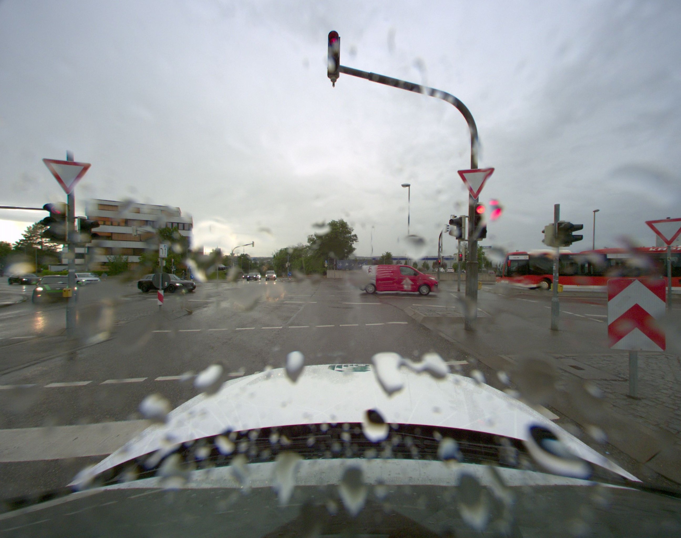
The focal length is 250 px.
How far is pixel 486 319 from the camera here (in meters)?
7.53

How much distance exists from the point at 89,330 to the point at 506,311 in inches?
500

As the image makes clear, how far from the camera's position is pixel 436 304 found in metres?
11.1

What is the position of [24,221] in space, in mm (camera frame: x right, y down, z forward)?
(-6756, -960, 5367)

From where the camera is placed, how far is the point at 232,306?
11.5m

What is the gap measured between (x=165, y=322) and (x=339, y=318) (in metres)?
6.14

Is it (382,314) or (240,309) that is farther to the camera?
(240,309)

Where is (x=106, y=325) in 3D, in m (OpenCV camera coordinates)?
(-6.29, 1.51, 6.70)

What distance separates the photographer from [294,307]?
1057cm

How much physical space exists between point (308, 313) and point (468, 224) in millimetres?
5741

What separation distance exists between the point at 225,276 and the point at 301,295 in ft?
173

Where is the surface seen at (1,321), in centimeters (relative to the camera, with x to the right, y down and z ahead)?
(-1174, 183, 871)

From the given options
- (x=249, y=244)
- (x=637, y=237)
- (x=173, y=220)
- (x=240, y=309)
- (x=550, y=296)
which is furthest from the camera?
(x=173, y=220)

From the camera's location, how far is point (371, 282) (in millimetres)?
16138

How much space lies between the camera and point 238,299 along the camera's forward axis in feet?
45.6

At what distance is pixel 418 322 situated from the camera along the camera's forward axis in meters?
7.11

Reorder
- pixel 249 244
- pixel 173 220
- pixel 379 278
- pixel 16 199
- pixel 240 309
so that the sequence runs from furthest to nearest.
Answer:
pixel 173 220
pixel 249 244
pixel 379 278
pixel 240 309
pixel 16 199

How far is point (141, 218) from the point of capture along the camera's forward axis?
5751cm

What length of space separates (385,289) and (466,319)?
376 inches

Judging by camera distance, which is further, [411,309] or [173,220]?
[173,220]

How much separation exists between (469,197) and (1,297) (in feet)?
88.6

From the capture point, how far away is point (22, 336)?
6.38 m
